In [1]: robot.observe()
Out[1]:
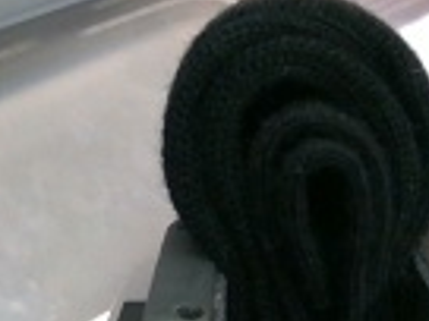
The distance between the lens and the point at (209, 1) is twenty-four centimetres.
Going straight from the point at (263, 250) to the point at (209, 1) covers seventeen centimetres.
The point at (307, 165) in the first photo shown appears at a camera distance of eight centimetres.
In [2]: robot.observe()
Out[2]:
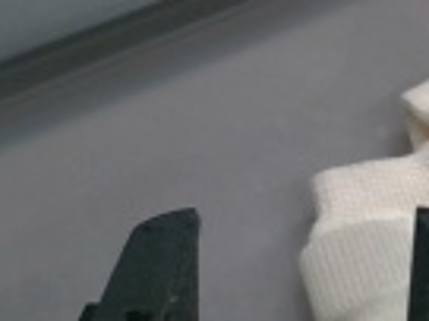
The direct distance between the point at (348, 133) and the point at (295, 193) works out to two centimetres.
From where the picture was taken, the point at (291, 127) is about seventeen centimetres away.
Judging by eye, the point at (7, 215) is fifteen centimetres from the camera.
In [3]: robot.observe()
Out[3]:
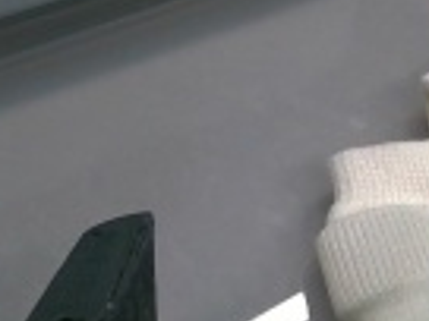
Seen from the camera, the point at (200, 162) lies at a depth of fifteen centimetres.
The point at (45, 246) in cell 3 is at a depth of thirteen centimetres.
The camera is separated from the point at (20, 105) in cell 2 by seventeen centimetres.
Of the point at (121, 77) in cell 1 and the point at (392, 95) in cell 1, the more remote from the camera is the point at (121, 77) in cell 1.
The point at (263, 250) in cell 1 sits eight centimetres from the camera.
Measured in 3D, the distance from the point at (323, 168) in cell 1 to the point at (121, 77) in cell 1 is fourteen centimetres.
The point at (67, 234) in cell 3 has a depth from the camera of fourteen centimetres.
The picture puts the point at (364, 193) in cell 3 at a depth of thirteen centimetres.
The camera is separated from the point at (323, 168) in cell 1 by eight centimetres.
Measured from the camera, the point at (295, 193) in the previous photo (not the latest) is sixteen centimetres away.
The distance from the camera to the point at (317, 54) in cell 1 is eight centimetres.
